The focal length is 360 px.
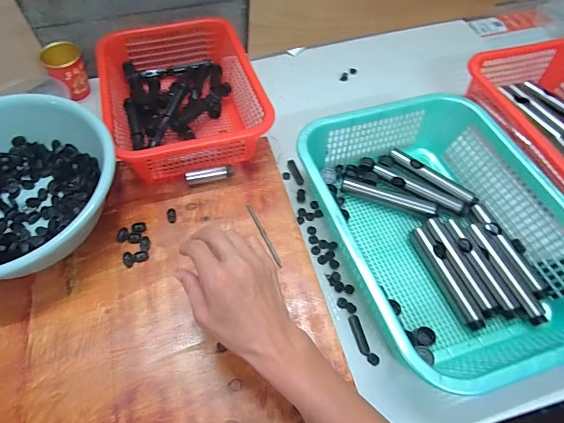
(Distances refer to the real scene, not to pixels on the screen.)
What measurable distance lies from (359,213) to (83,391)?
45.1 centimetres

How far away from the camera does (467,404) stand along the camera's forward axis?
1.483 feet

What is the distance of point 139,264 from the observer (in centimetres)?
48.0

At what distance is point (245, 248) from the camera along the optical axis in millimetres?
360

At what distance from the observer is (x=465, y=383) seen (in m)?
0.37

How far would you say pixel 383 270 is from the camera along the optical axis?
532 mm

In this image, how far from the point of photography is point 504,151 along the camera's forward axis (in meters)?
0.56

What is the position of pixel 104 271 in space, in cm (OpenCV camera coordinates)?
(-25.0, 8.5, 46.8)

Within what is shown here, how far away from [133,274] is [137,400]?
0.526 ft

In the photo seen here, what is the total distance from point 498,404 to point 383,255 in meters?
0.22

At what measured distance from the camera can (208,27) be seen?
2.271 ft

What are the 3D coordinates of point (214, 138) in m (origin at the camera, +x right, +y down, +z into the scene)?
(-0.103, -0.108, 0.525)

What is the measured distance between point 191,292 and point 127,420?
0.18m

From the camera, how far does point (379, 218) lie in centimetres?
57.6

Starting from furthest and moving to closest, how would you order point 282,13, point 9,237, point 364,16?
point 364,16
point 282,13
point 9,237

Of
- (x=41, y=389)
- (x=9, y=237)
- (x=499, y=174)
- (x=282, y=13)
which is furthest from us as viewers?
(x=282, y=13)

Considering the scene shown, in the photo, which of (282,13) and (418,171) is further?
(282,13)

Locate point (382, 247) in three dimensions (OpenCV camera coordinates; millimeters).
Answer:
(145, 55, 550)

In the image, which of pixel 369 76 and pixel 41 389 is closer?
pixel 41 389

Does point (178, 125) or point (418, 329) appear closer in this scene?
point (418, 329)

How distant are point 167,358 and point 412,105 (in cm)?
51.4

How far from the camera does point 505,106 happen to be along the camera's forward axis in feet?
2.09

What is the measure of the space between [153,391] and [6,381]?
178 mm
